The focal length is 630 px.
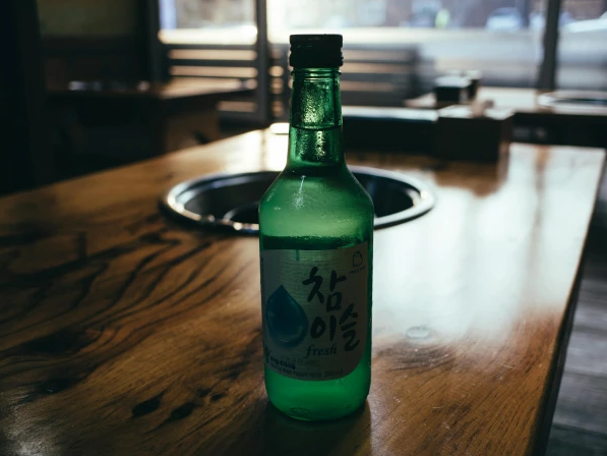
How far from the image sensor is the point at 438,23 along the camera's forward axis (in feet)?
18.9

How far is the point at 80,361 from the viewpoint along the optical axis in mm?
618

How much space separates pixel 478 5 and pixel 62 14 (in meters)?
3.82

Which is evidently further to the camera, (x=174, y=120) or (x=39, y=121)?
(x=174, y=120)

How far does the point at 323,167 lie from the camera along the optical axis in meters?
0.52

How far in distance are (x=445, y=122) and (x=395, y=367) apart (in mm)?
1085

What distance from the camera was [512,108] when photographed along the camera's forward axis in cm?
278

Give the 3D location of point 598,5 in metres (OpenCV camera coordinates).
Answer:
(2.48, -1.87, 5.21)

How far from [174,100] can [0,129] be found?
981mm

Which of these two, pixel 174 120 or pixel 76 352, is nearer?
pixel 76 352

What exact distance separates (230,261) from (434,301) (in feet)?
0.96

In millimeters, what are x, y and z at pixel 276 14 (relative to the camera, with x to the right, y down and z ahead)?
(-276, -2155, 6407)

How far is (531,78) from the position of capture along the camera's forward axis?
5.49 metres

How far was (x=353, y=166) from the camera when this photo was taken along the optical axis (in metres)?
1.49

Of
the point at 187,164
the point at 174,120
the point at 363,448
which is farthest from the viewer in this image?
the point at 174,120

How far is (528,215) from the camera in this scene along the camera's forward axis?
1.12 metres

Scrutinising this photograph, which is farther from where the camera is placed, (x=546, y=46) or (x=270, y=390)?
(x=546, y=46)

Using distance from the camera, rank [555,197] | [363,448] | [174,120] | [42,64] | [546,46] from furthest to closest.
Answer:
[546,46] → [174,120] → [42,64] → [555,197] → [363,448]

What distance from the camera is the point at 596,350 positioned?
2.05 metres

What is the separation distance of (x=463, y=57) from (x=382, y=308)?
5.47 m

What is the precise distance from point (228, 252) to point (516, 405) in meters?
0.50

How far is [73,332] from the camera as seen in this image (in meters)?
0.68

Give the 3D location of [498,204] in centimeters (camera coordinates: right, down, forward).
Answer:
(37, -5, 119)
